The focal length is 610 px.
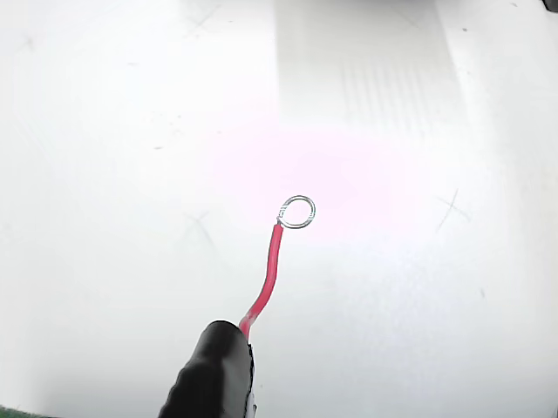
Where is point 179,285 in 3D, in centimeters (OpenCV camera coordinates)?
(-4.8, 3.1, 24.4)

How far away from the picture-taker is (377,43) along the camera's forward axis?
0.976 feet

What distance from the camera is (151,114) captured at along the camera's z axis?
28.0cm

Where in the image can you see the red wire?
(271, 261)

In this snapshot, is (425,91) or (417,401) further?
(425,91)

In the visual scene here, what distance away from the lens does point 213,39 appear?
0.300 metres

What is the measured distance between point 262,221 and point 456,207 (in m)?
0.085

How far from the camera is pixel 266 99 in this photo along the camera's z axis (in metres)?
0.282

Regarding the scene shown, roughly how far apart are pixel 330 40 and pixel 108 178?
0.131 metres

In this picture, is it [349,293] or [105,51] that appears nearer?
[349,293]

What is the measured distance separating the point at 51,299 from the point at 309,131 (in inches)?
5.54

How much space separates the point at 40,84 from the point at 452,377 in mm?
252

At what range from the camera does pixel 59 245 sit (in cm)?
25.2

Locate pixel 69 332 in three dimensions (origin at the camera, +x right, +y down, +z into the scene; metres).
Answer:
(-0.096, 0.052, 0.235)

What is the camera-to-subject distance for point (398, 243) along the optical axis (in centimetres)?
25.1

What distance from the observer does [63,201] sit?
0.857ft

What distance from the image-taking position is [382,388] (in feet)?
0.739

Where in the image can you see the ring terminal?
(298, 212)
